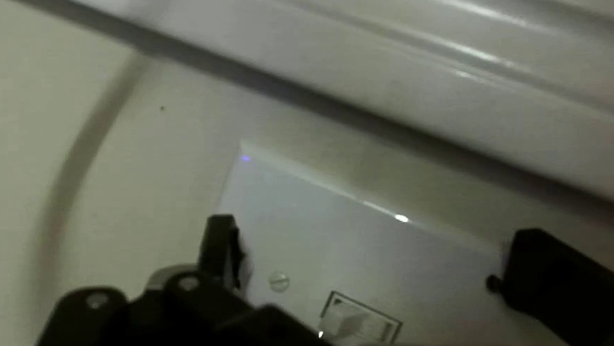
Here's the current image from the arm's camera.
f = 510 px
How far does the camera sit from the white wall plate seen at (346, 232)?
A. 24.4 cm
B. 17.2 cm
B
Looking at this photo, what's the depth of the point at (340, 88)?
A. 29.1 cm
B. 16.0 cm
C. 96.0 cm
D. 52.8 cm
B
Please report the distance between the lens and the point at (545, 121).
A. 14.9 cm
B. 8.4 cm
A
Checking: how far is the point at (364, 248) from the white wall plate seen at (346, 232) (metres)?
0.008 m
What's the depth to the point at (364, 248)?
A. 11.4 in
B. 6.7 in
B
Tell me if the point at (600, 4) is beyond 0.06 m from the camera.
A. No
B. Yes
B
